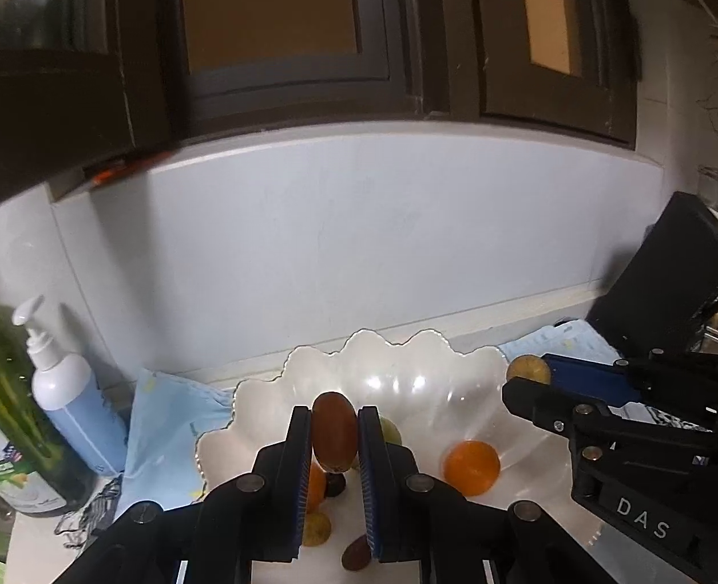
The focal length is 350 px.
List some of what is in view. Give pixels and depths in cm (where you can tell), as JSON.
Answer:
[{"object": "white scalloped bowl", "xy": [430, 362], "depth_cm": 31.9}, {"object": "reddish-brown oval fruit", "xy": [334, 431], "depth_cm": 11.2}, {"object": "white pump bottle", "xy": [70, 396], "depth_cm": 19.8}, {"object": "black knife block", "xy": [676, 276]}]

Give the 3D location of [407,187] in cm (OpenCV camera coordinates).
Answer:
(4.1, -8.9, 28.9)

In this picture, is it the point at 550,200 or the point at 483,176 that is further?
the point at 550,200

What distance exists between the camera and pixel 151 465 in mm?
258

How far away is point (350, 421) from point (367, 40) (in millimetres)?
420

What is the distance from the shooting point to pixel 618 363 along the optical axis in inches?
5.20

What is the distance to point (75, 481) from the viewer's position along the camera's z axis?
8.37 inches

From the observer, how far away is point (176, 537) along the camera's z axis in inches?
2.26

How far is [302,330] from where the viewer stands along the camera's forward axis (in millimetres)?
324

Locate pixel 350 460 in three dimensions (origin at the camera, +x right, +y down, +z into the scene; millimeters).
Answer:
(-2, 58, 112)

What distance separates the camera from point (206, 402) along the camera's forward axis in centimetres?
29.4

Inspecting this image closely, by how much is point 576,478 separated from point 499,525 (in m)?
0.036

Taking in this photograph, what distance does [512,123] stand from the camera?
0.356 metres

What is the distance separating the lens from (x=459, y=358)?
1.022 feet

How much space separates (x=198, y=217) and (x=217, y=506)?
229mm

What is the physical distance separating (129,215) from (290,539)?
0.255 metres

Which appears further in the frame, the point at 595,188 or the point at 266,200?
the point at 595,188

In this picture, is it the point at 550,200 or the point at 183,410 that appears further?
the point at 550,200
